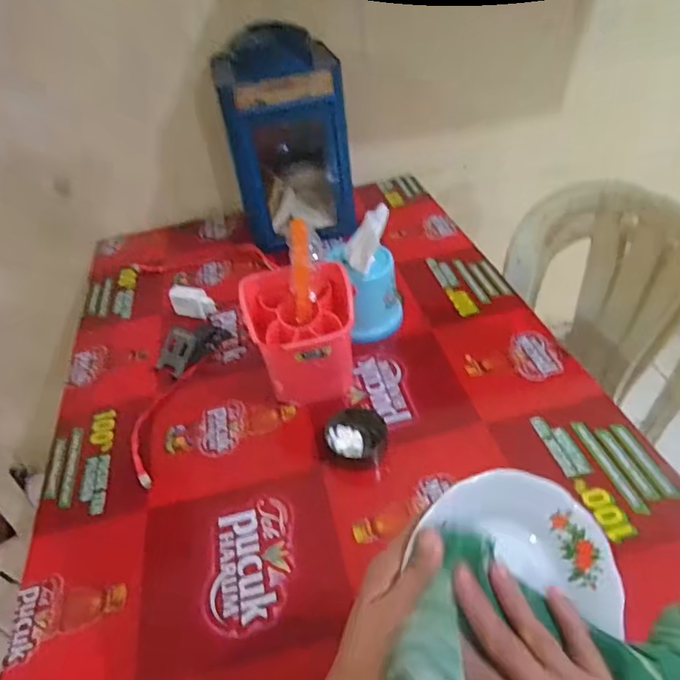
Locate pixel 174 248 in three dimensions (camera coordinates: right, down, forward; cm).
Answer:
(-40.8, -22.6, 130.1)

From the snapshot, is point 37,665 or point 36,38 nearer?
point 37,665

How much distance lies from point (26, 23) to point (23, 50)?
5.4 centimetres

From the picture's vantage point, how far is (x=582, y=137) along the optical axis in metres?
1.80

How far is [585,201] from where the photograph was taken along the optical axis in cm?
100.8

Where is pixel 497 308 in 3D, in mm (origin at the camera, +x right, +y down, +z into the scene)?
(284, -56, 953)

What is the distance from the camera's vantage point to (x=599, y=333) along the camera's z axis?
3.459 ft

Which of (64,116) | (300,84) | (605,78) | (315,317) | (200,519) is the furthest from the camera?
(605,78)

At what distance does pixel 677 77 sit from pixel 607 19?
0.910 feet

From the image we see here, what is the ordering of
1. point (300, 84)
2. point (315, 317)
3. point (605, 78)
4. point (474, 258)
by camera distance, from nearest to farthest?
1. point (315, 317)
2. point (300, 84)
3. point (474, 258)
4. point (605, 78)

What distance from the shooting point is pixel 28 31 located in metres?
1.13

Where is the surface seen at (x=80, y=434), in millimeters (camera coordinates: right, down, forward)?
(-402, 146, 822)

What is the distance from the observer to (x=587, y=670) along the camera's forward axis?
0.32 meters

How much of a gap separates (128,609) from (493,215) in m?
1.35

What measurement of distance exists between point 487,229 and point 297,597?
4.093 feet

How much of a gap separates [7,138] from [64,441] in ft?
2.59

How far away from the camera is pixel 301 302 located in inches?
30.68

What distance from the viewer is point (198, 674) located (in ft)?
1.80

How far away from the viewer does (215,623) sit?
0.58 metres

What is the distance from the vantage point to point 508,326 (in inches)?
35.85

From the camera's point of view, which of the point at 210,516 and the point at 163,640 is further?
the point at 210,516

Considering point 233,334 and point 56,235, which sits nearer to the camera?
point 233,334

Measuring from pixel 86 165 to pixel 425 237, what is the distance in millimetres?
863
